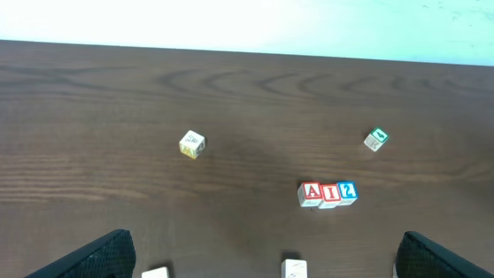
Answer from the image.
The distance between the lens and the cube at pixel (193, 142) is 47.0 cm.
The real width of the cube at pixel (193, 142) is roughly 3.6 cm.
